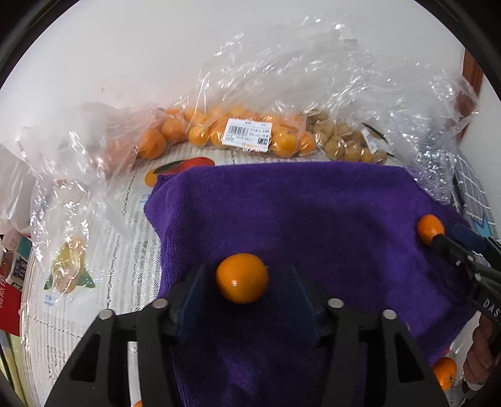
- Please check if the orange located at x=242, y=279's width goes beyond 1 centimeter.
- yes
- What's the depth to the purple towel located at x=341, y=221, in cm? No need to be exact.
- 17 centimeters
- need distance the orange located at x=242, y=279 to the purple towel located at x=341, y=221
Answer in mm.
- 116 millimeters
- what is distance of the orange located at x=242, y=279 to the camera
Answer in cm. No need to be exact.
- 11 centimeters
